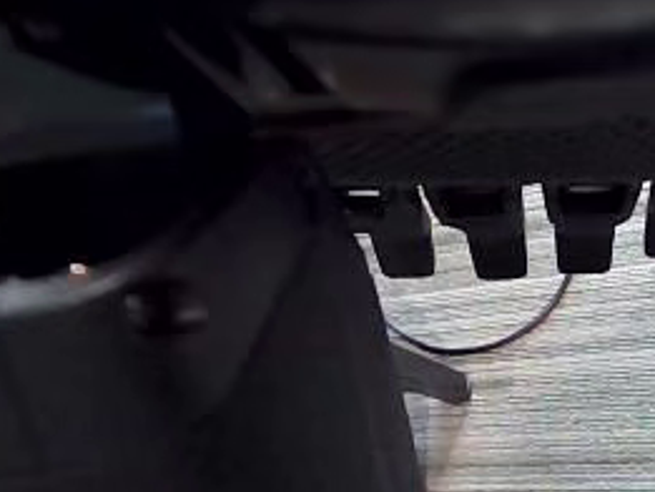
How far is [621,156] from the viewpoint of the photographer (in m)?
0.067

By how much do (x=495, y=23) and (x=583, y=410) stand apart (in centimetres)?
57.3

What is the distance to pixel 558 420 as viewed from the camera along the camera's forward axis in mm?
580

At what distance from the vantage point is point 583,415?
56.9 cm

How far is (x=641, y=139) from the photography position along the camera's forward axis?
63 millimetres

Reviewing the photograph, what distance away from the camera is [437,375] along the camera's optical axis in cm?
60.8

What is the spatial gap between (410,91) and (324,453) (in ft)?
0.086

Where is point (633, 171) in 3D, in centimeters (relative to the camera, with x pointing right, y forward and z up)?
(2.9, 7.1, 0.8)

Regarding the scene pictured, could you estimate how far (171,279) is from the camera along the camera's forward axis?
0.158ft

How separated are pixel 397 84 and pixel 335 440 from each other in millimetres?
25

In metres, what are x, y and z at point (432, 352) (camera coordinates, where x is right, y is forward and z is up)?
(0.093, 0.670, -0.093)

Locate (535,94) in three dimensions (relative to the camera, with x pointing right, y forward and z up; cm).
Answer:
(1.5, 5.6, 1.1)

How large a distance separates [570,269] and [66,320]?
0.092m

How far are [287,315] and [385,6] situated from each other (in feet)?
0.068

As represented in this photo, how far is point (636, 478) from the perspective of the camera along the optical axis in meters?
0.528

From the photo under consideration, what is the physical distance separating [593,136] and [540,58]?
14 mm

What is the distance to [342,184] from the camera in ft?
0.241

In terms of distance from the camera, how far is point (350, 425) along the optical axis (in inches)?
2.18
